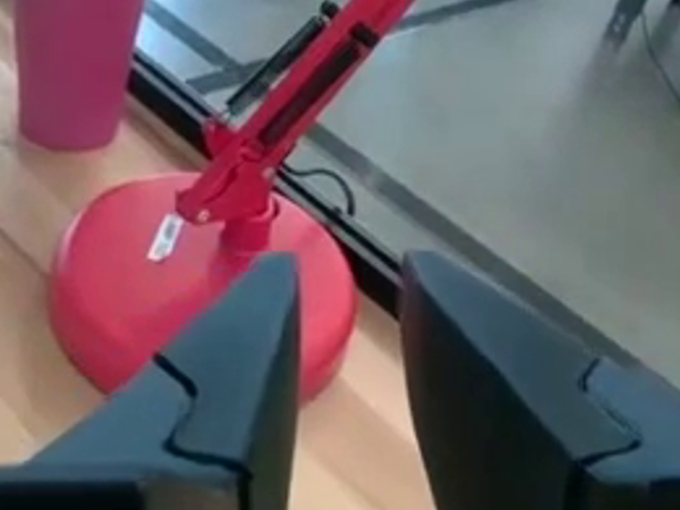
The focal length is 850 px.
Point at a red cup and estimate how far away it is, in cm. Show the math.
Location: (85, 32)
Edge pixels: (14, 44), (134, 44)
Apparent size = 134 - 14 = 120 px
True size ≈ 6.5 cm
Distance = focal length * true size / apparent size = 850 * 6.5 / 120 = 46.0 cm
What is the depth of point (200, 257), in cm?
40.9
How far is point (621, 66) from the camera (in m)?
2.764
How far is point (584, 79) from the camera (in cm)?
262.8
